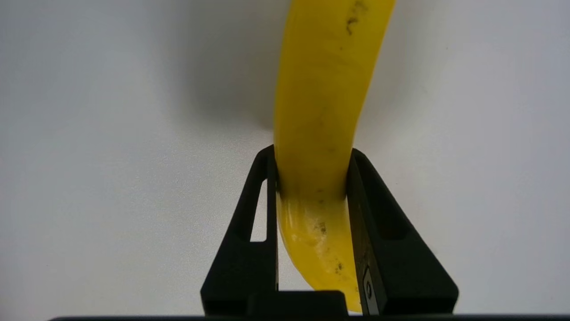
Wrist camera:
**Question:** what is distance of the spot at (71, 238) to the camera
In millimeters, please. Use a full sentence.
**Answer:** Measured from the camera, the spot at (71, 238) is 154mm away.

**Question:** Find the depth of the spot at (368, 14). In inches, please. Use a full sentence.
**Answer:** The camera is separated from the spot at (368, 14) by 3.4in.

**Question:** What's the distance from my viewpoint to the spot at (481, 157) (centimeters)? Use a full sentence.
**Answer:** The spot at (481, 157) appears at a camera distance of 15.3cm.

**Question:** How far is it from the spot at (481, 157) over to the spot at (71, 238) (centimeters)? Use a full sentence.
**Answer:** Measured point to point, the spot at (481, 157) and the spot at (71, 238) are 22.6cm apart.

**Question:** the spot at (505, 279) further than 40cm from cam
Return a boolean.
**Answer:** False

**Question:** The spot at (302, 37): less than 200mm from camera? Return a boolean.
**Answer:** True

